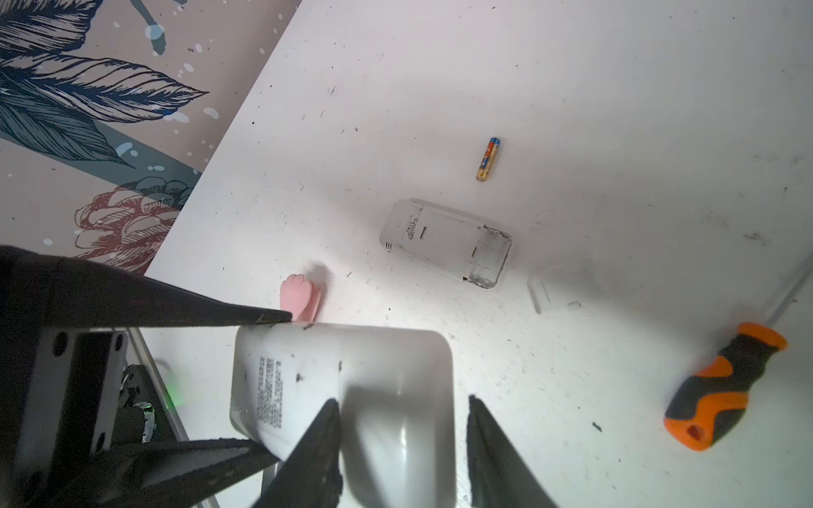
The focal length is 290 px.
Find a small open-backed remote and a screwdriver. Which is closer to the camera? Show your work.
Small open-backed remote: at (443, 241), depth ≈ 27.0 cm
Screwdriver: at (725, 386), depth ≈ 16.3 cm
Compare the depths: 16.3 < 27.0
Answer: screwdriver
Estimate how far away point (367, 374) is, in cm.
8.9
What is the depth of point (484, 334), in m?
0.247
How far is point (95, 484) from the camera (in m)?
0.110
